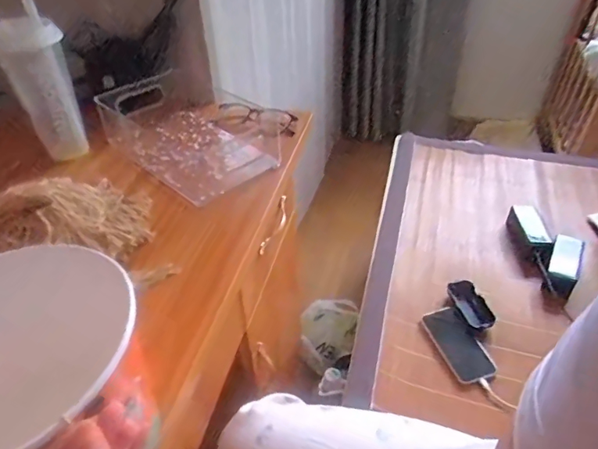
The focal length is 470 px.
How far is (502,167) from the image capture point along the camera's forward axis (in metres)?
1.17

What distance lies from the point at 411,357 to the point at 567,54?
1.20m

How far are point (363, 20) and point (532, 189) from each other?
117.2cm

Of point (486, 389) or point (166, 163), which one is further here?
point (486, 389)

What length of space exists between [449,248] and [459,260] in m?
0.03

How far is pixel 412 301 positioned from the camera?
0.94m

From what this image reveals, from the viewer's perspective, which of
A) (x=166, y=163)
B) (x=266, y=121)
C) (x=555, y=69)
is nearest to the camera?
(x=166, y=163)

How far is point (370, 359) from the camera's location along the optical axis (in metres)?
0.80

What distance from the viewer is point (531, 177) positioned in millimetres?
1125

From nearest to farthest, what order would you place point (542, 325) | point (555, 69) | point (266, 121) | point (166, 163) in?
point (166, 163), point (266, 121), point (542, 325), point (555, 69)

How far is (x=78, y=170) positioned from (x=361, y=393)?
560 millimetres

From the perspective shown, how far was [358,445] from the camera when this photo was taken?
1.587 ft

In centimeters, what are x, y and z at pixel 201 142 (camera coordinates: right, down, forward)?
(-14.8, -12.4, 70.4)

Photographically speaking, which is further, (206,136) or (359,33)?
(359,33)

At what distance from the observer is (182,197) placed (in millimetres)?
607

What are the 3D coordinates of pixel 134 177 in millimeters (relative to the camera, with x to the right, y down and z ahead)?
(-225, -63, 634)

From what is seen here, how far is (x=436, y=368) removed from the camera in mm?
785

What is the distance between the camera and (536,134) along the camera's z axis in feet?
6.08

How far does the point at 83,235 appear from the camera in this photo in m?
0.47

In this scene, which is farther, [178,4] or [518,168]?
[518,168]

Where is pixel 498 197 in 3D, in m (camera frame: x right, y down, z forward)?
(0.472, -0.064, 1.101)

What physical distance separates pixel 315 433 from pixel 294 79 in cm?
103.4

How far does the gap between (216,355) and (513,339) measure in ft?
1.79
